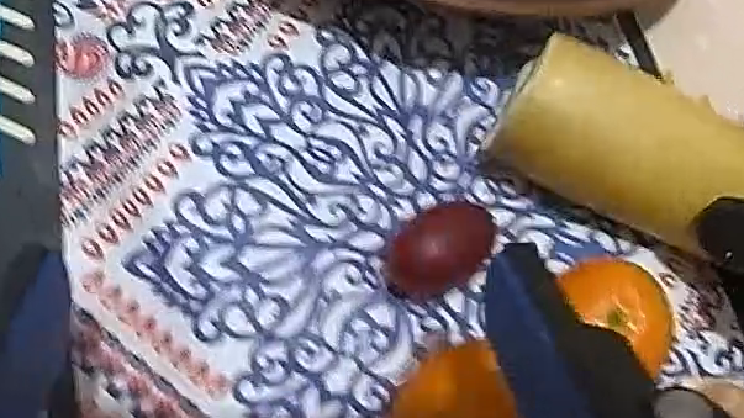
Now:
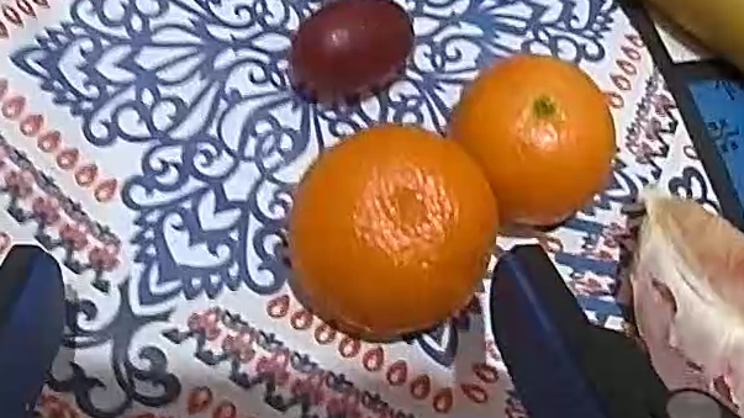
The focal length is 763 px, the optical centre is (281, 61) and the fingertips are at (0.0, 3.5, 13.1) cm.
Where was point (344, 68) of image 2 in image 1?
[437, 273]
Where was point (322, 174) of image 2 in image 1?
[413, 367]
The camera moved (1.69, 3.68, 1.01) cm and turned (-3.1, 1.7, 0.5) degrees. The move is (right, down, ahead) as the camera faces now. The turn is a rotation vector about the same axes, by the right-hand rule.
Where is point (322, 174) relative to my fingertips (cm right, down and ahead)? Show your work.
In image 1: (413, 367)
Lens distortion: too large to triangulate
Depth by eye ≈ 13.0 cm
Right of the camera = (x - centre x) × depth / focal length = (322 - 281) × 13.0 / 763 = 0.7 cm
Down from the camera = (y - centre y) × depth / focal length = (174 - 61) × 13.0 / 763 = 1.9 cm
Offset = (right, down, depth) - fingertips = (0.7, 1.9, 13.0) - (0.0, 3.5, 13.1) = (0.7, -1.6, -0.1) cm
Is that point where the fingertips would close? maybe
